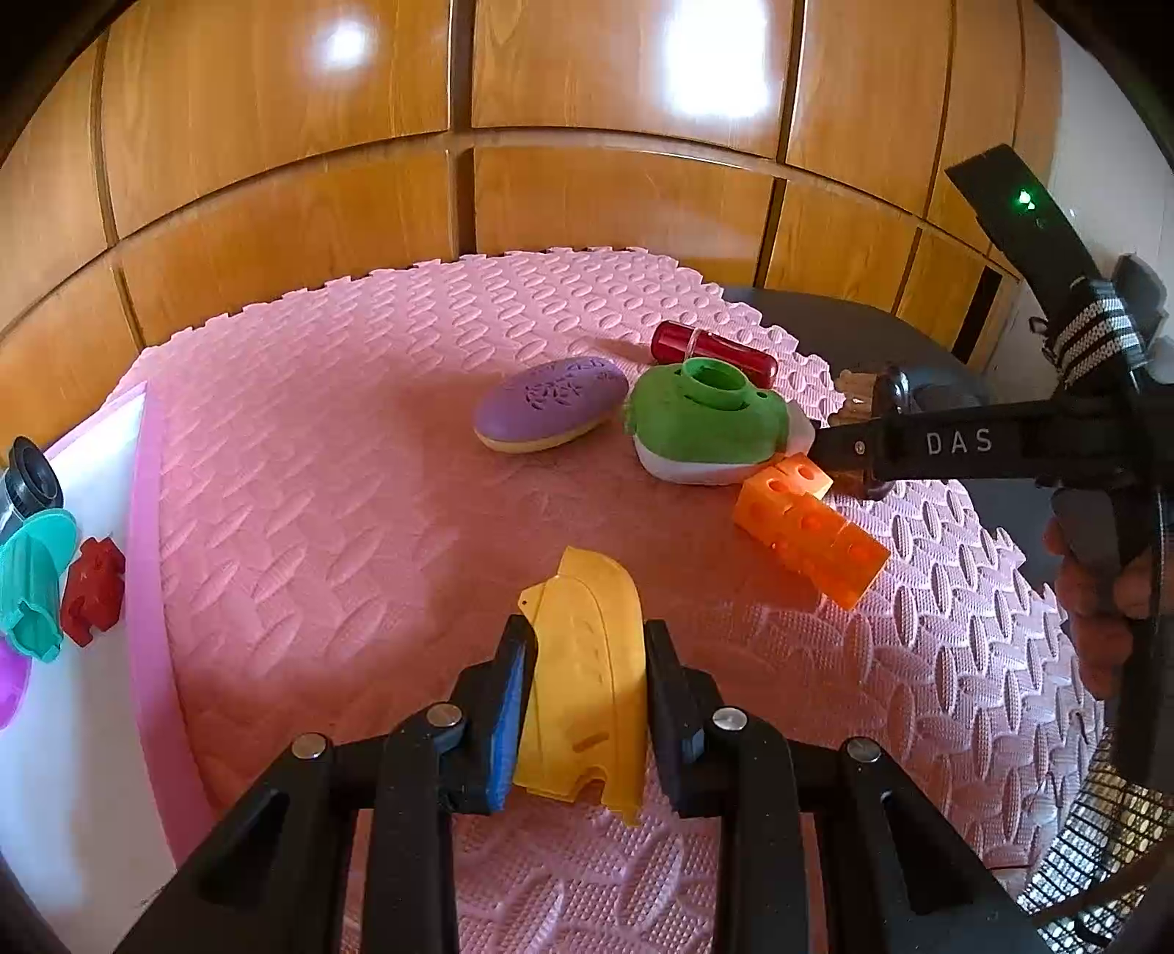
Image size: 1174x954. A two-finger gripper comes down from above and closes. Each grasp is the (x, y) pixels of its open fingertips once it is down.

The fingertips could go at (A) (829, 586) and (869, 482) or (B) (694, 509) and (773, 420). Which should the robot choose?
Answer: B

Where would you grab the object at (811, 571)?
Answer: [[728, 534], [822, 443]]

